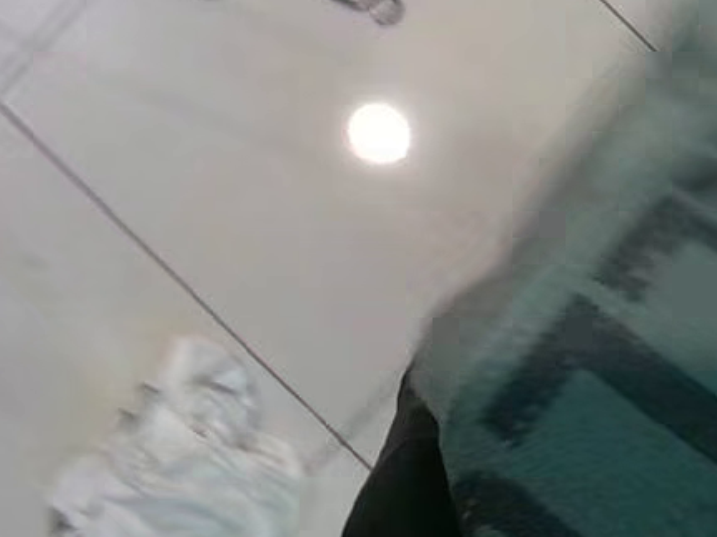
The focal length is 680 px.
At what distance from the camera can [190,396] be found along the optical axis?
713 mm

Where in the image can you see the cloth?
[656, 391]

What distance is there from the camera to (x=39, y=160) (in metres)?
0.77

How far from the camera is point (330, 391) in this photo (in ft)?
2.40

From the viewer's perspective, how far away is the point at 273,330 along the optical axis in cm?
74.0

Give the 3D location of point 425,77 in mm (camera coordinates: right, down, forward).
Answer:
(74, -209, 733)

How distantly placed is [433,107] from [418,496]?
69.9 centimetres

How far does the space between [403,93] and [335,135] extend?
0.286 ft

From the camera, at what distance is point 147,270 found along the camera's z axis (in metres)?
0.76

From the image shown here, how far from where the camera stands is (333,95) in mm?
741

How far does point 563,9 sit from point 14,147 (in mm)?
624

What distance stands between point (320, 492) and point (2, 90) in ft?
1.86

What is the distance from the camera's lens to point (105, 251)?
2.494 ft

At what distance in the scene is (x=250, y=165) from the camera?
0.75m

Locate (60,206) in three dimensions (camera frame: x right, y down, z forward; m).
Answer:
(-0.327, -0.067, 0.767)
